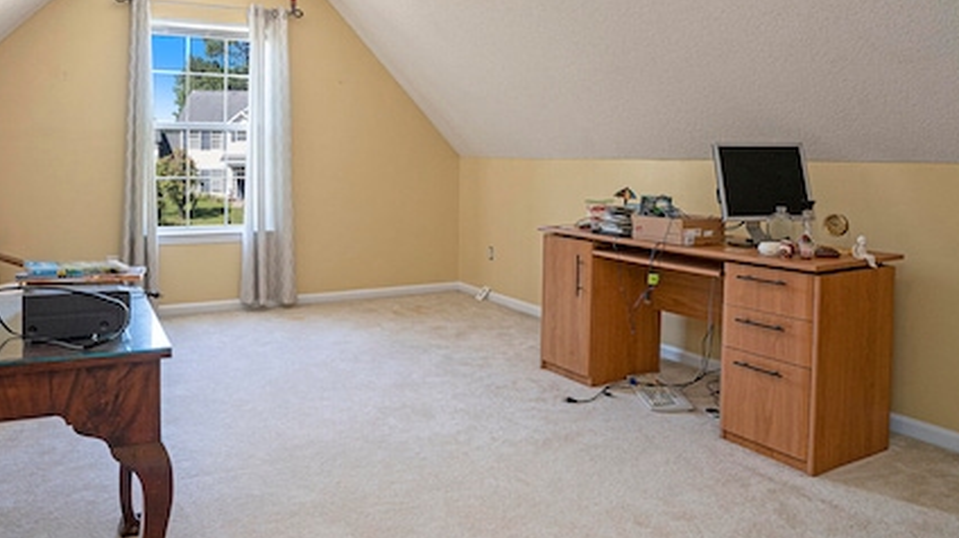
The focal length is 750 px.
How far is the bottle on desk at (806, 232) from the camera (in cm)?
302.0
